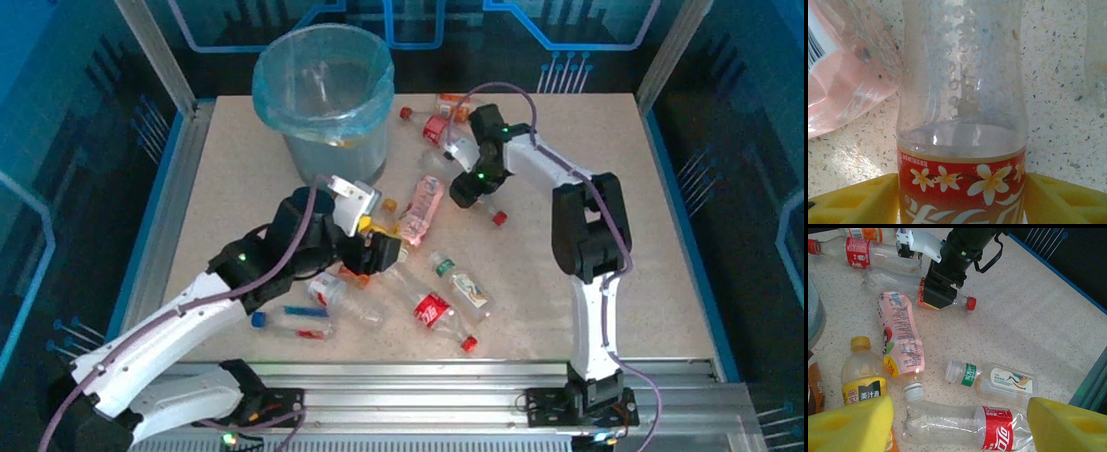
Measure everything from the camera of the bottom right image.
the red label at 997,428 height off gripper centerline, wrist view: 163mm down
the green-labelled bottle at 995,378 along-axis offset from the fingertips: 176mm
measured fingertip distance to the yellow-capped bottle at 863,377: 213mm
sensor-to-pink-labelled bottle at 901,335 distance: 300mm
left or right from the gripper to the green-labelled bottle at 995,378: Right
